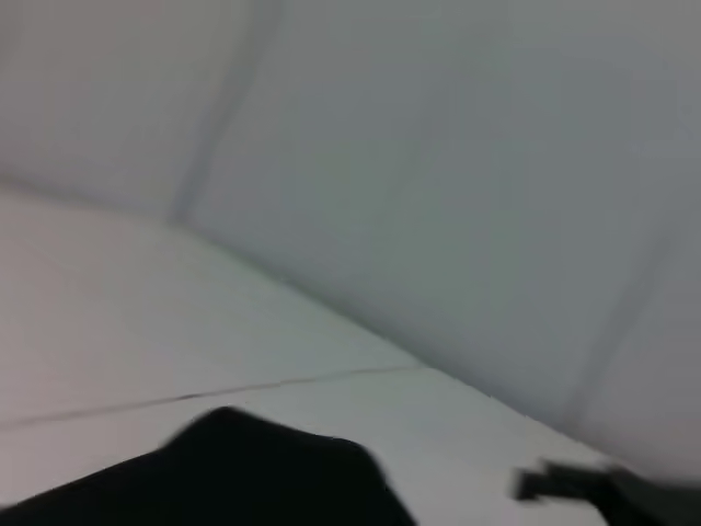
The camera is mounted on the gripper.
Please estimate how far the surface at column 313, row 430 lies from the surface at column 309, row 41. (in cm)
75 cm.
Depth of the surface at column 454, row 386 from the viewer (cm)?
90 cm.
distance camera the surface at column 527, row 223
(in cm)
93 cm.
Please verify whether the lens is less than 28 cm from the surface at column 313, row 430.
No.
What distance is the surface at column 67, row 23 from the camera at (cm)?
88 cm.
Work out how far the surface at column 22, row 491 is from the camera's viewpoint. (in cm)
34 cm.
